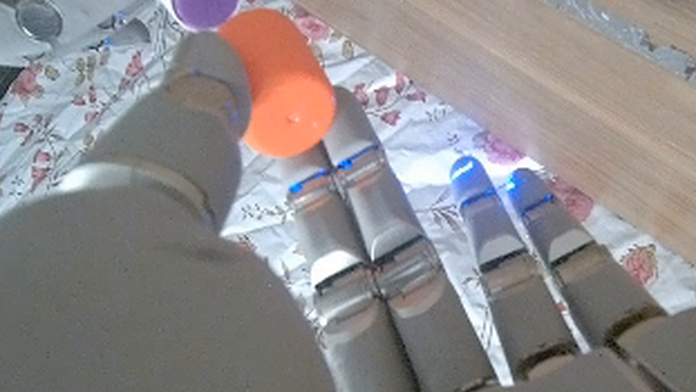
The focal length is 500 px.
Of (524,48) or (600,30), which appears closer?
(600,30)

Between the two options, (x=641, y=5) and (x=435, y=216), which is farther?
(x=435, y=216)

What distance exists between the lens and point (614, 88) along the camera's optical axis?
29.3cm

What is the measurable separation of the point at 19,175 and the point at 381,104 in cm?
52.9

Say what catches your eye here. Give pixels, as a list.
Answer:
- small orange cap (285,81)

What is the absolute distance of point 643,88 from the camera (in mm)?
270

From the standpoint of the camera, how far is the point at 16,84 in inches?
33.93

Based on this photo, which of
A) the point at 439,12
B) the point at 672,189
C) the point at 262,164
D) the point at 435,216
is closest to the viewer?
the point at 672,189

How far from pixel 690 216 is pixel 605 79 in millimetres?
141

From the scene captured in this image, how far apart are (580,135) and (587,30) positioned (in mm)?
128

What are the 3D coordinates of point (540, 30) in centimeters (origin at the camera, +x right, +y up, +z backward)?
(11.9, 9.3, -30.3)

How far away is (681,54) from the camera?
224 millimetres

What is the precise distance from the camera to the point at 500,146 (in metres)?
0.525

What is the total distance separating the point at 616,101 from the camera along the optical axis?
0.301 meters

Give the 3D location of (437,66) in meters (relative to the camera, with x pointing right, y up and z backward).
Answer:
(0.089, 0.112, -0.485)

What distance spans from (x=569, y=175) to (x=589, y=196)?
0.097 ft

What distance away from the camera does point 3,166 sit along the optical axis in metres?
0.829

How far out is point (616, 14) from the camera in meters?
0.241
